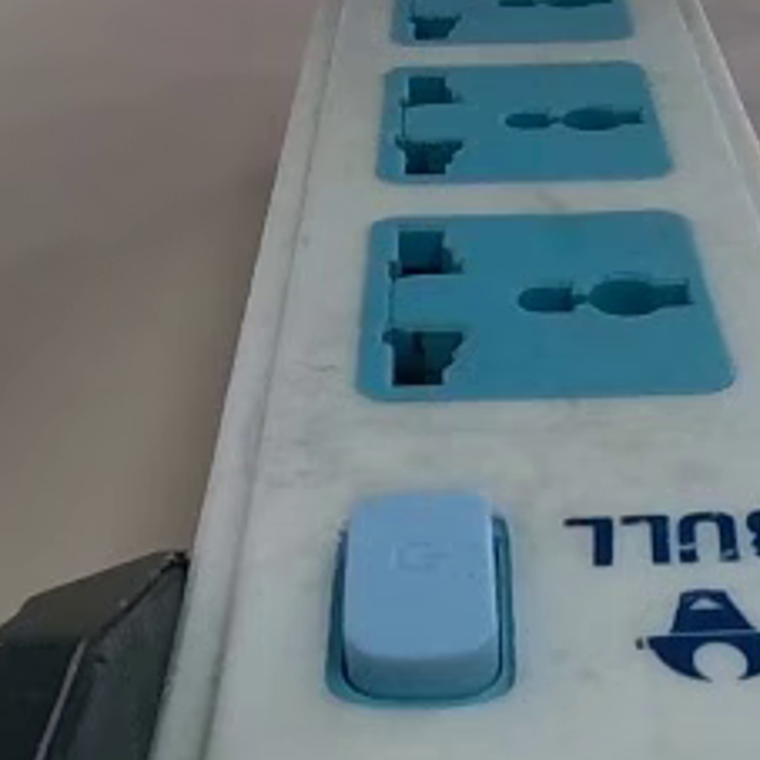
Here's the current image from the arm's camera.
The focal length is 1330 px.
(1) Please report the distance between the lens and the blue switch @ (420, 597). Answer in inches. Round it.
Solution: 4 in
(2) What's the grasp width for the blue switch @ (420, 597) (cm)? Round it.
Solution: 1 cm
